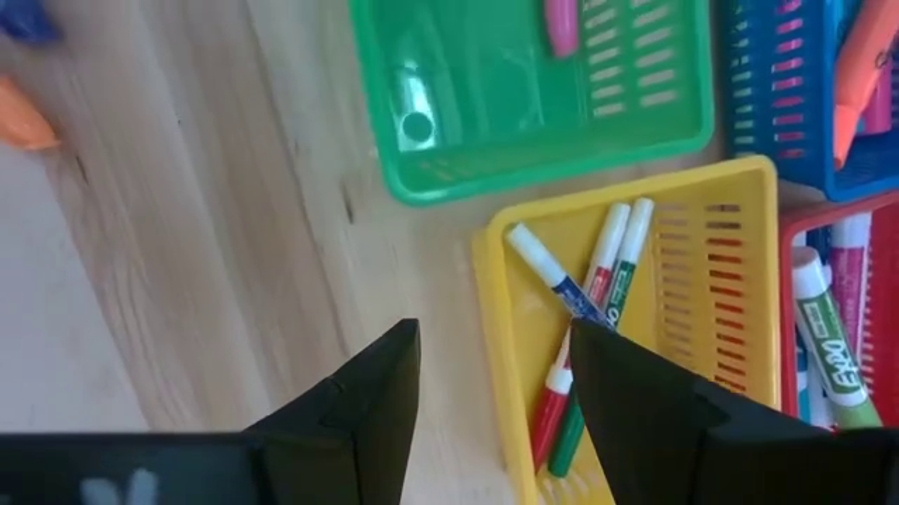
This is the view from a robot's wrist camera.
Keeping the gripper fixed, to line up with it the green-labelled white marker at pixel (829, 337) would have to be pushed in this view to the left.
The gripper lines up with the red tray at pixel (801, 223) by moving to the right.
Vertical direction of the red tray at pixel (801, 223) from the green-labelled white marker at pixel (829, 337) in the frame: up
